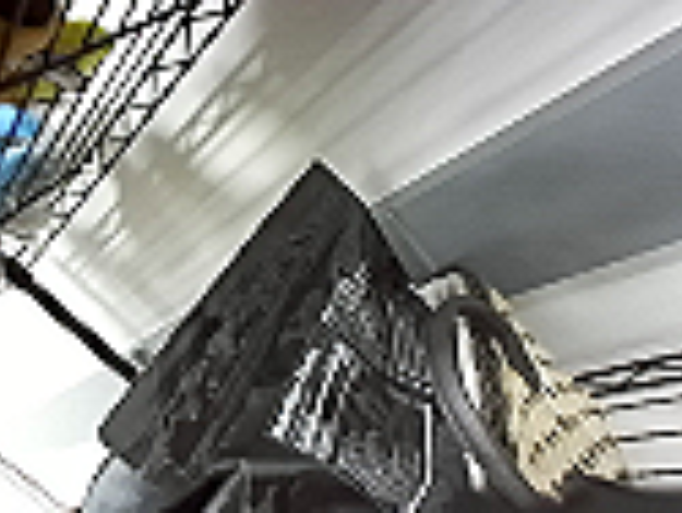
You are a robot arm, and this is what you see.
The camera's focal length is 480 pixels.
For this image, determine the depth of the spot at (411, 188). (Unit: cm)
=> The spot at (411, 188) sits about 39.7 cm away.
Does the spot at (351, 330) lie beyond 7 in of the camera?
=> Yes.
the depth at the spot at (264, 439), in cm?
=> The depth is 21.9 cm.
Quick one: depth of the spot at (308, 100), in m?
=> It's about 0.398 m away.
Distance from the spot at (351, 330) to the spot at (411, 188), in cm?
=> About 15.6 cm.
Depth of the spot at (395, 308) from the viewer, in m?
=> Somewhere near 0.325 m.
